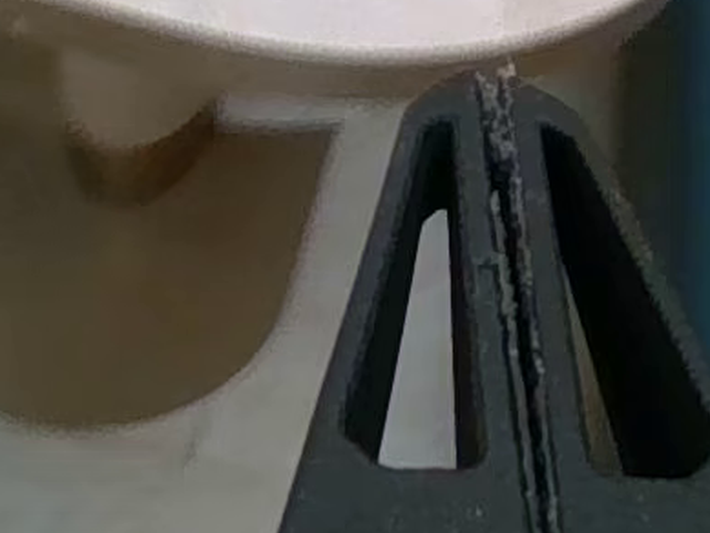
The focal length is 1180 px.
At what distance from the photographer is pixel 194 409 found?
3.231 feet

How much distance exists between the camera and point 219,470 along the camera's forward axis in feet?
3.143

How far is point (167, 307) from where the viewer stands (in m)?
1.043

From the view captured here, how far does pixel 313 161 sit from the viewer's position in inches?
45.39

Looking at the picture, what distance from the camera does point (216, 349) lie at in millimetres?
1027

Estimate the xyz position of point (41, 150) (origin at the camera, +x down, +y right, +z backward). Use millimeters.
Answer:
(-112, -301, -1119)

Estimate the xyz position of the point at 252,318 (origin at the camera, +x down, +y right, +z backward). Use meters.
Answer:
(0.044, -0.091, -1.047)

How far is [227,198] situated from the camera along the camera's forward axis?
3.664ft

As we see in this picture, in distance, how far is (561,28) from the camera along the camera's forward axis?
12.41 inches

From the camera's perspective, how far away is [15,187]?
1091mm

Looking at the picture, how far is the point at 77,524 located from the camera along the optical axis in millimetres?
918
